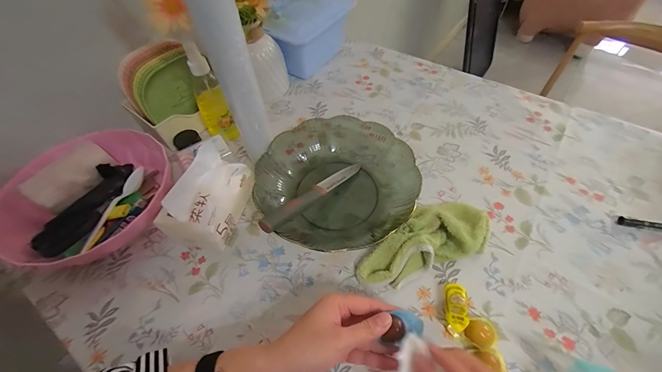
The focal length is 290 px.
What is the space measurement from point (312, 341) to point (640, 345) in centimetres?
38.2

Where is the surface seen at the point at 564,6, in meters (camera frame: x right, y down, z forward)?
(1.503, -1.157, 1.860)

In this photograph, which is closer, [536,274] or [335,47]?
[536,274]

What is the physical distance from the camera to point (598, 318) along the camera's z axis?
350 millimetres

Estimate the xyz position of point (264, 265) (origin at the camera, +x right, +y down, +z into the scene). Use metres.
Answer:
(-0.094, 0.112, 0.407)

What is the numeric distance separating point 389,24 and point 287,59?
129.6 cm

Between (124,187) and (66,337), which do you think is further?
(124,187)

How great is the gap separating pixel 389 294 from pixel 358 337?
11.1 centimetres

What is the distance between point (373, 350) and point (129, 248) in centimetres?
37.7

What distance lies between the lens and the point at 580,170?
1.566ft

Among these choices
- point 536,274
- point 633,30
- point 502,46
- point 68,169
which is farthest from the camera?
point 502,46

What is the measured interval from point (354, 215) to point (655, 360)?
381 mm

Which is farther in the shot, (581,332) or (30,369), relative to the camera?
(30,369)

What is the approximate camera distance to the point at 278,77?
60.1cm

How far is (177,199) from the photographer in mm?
374

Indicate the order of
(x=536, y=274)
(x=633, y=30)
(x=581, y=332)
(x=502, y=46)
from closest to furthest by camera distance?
1. (x=581, y=332)
2. (x=536, y=274)
3. (x=633, y=30)
4. (x=502, y=46)

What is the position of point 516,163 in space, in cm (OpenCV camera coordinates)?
(31.6, -3.9, 49.2)

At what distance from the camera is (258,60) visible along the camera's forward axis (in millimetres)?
537

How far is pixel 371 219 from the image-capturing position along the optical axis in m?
0.438

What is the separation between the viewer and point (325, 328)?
0.929 feet

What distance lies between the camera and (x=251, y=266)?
40.7 centimetres

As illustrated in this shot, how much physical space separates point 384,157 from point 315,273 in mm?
224

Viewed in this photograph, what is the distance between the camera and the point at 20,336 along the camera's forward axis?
551mm
